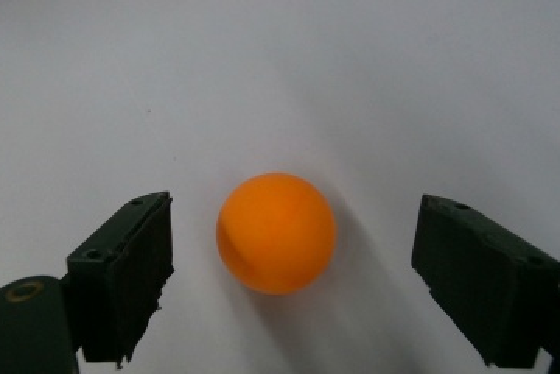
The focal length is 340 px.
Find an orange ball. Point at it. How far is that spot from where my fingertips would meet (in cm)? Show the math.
Where the fingertips would meet: pixel (286, 206), depth ≈ 11.2 cm
Orange ball: pixel (277, 222), depth ≈ 9.9 cm
Ahead = object depth - fingertip depth = 9.9 - 11.2 = -1.3 cm
Right of the fingertips ≈ -0.3 cm
Down from the fingertips ≈ 0.4 cm
Straight-line distance = √(ahead² + right² + down²) = √((-1.3)² + (-0.3)² + 0.4²) = 1.4 cm
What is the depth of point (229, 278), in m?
0.13
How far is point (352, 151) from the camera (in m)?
0.14
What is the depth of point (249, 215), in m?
0.10
